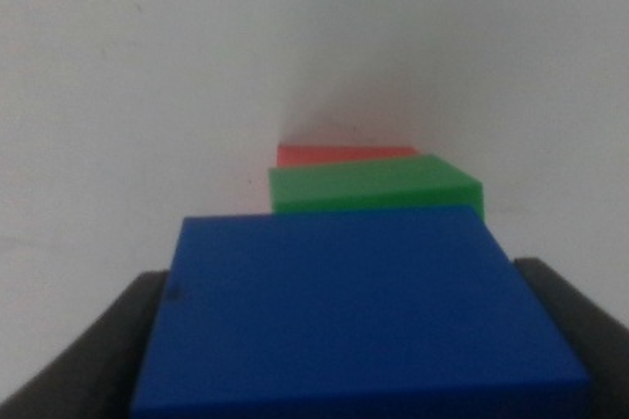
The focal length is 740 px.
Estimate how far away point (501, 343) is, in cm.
10.1
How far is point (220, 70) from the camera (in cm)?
25.8
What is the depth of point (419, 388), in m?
0.088
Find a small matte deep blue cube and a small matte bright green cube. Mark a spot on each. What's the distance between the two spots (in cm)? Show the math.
Small matte deep blue cube: at (351, 321), depth ≈ 10.4 cm
Small matte bright green cube: at (372, 191), depth ≈ 21.6 cm
Gap in the image plane ≈ 1.4 cm
Depth gap = 21.6 - 10.4 = 11.2 cm
Total distance = √(gap in the image plane² + depth gap²) = √(1.4² + 11.2²) = 11.3 cm
